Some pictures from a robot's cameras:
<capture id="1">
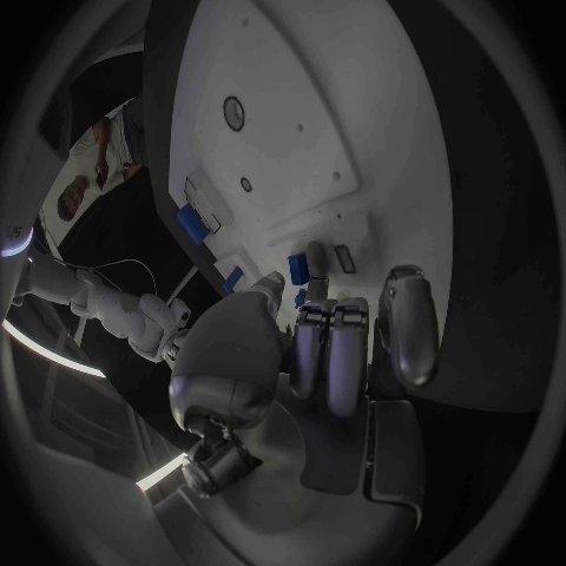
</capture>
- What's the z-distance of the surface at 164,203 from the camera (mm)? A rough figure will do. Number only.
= 362
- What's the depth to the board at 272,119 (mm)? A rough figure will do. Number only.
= 80
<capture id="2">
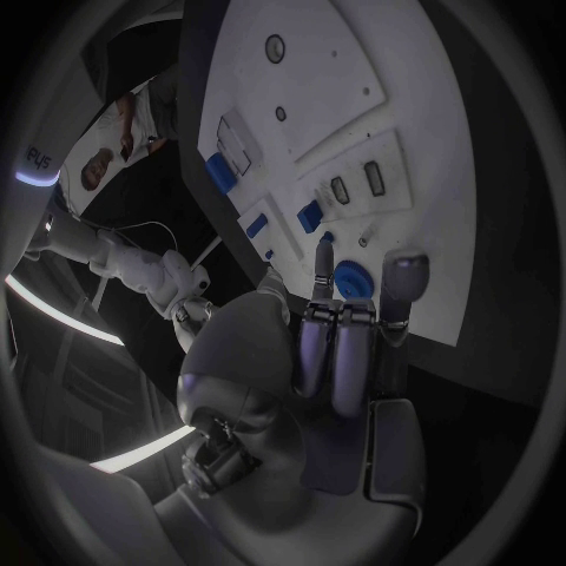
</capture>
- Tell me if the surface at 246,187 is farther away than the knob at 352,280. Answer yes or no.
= yes
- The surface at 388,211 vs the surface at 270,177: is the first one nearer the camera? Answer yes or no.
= yes
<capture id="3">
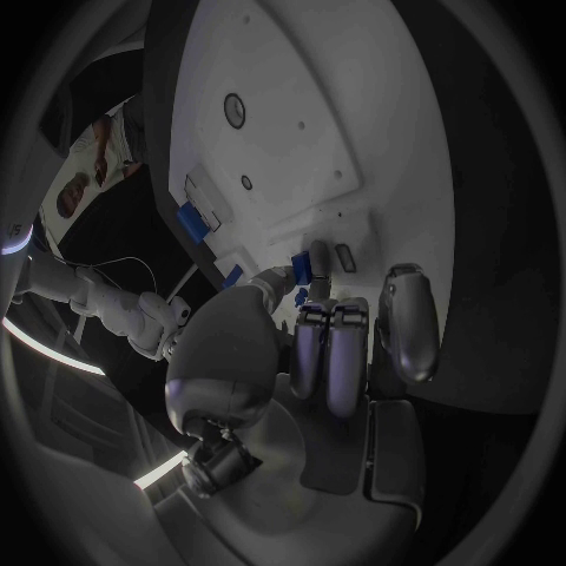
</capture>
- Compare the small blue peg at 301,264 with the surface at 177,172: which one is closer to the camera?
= small blue peg at 301,264
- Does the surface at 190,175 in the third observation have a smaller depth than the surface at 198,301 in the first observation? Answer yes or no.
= yes
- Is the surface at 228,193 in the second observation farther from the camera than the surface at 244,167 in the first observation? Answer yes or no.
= yes
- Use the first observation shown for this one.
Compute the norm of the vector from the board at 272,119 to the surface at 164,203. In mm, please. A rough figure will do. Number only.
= 455
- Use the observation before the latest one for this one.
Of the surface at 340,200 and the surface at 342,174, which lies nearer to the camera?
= surface at 342,174
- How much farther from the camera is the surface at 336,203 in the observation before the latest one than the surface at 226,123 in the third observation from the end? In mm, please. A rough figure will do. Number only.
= 56
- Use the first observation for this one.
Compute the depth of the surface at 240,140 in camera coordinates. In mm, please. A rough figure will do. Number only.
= 101
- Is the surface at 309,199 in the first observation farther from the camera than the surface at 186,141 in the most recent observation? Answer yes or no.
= no
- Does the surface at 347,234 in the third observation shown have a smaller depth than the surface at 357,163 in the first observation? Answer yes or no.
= no
